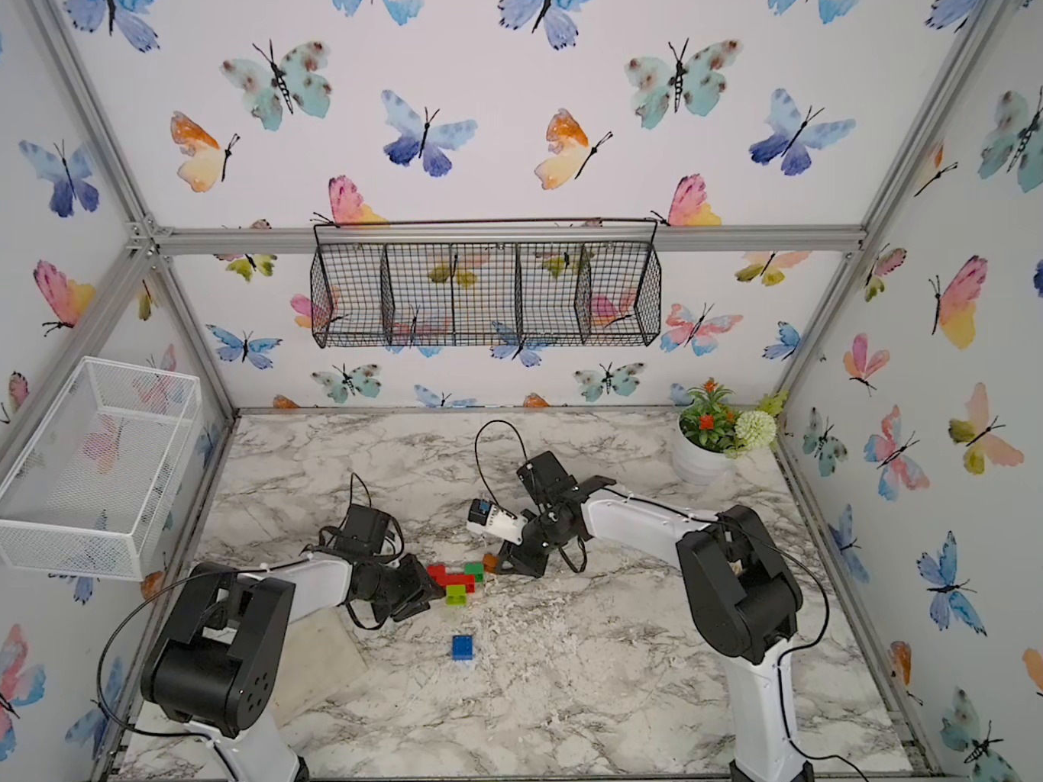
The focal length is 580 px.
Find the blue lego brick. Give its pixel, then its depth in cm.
(463, 645), 89.5 cm
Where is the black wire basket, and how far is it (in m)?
(411, 281), 0.992 m
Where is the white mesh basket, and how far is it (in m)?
(104, 469), 0.885 m
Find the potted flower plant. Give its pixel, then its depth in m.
(709, 436), 1.007 m
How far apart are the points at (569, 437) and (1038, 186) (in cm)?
74.6
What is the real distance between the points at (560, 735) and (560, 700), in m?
0.05
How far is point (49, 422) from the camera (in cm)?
67.4
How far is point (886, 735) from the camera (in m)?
0.82
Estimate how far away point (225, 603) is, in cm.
53.8
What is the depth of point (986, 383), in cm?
75.6
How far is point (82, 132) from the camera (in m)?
0.81
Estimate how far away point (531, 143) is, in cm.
86.6
